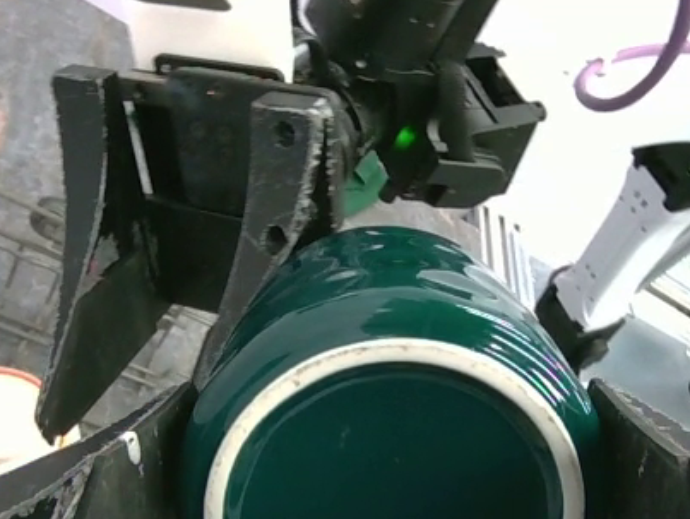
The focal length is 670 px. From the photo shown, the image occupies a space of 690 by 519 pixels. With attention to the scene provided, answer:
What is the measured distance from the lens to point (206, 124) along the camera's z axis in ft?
0.758

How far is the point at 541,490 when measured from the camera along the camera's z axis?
0.113 metres

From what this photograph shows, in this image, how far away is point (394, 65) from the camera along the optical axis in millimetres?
282

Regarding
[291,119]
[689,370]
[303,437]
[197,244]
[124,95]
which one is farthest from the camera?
[689,370]

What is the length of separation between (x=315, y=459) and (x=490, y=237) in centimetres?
87.7

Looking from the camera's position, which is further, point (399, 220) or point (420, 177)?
point (399, 220)

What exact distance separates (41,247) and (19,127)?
0.198 m

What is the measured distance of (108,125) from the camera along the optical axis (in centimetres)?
23.0

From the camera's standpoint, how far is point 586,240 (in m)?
1.026

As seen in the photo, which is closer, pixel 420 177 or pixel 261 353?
pixel 261 353

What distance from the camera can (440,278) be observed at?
0.129m

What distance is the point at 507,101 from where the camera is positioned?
35.1 centimetres

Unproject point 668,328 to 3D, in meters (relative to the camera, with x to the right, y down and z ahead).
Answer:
(0.538, 0.113, 1.067)

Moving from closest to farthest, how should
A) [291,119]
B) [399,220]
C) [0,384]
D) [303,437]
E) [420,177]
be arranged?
[303,437]
[291,119]
[420,177]
[0,384]
[399,220]

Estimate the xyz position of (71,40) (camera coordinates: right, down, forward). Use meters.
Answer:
(-0.290, -0.232, 0.755)

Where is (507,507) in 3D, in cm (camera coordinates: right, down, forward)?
(2.9, 4.4, 11.5)

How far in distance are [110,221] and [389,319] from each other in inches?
6.11

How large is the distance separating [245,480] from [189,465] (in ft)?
0.037

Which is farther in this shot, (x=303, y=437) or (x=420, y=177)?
(x=420, y=177)

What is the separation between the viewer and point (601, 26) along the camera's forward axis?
2.592 feet

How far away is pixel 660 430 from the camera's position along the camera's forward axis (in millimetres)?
102

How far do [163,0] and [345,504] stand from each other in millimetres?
177

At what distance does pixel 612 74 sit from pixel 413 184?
14.8 centimetres
